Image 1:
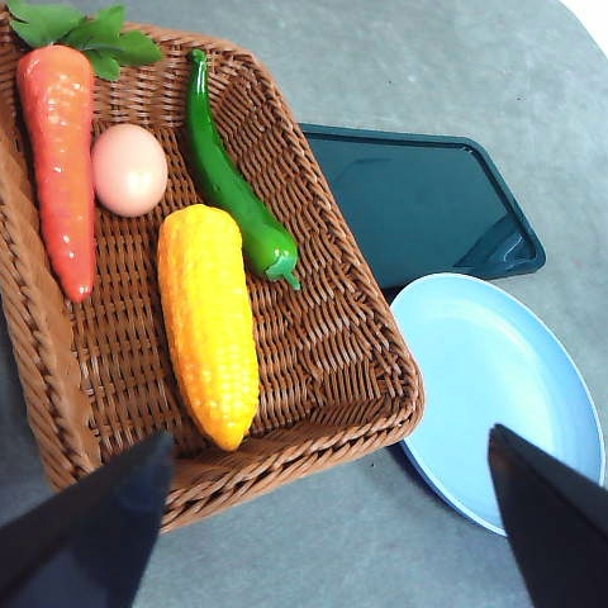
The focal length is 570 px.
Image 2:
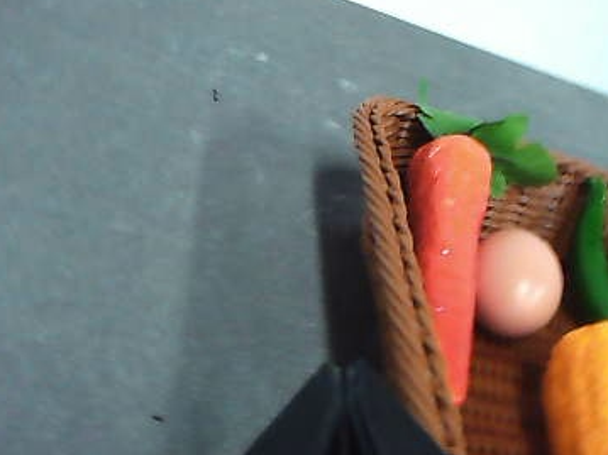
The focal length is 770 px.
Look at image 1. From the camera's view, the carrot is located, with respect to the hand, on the left.
